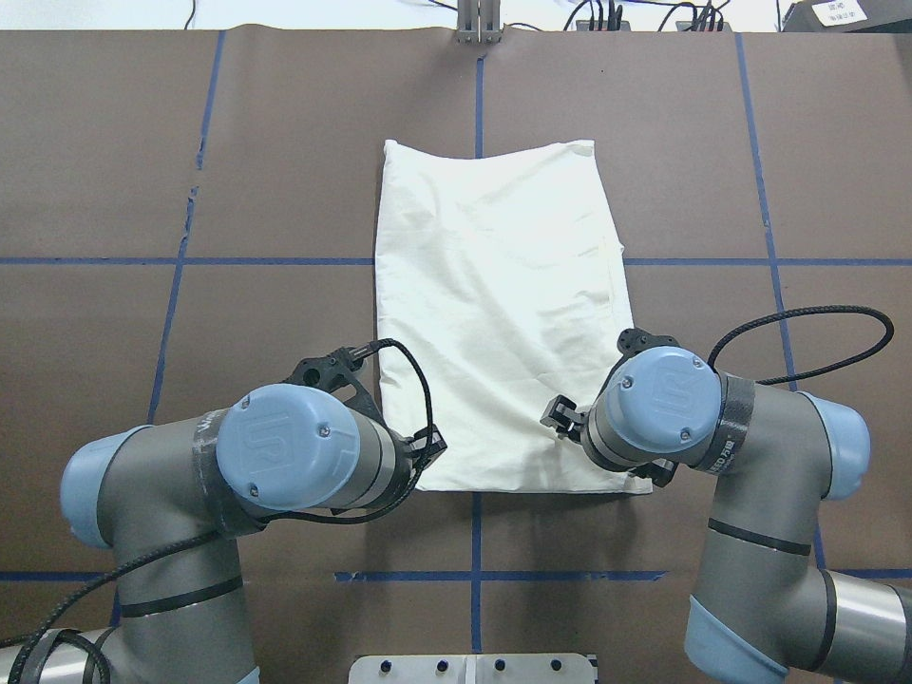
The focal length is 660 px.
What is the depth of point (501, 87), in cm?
100.1
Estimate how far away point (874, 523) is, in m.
0.788
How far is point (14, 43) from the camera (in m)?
1.027
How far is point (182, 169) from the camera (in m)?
0.942
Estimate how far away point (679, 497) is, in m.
0.793
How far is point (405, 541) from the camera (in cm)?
76.9
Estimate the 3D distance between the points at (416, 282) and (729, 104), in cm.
54.4
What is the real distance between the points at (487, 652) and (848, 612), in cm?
38.7
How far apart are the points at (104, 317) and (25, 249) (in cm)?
16.0
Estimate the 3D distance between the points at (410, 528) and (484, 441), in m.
0.132
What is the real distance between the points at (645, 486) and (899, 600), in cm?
33.0
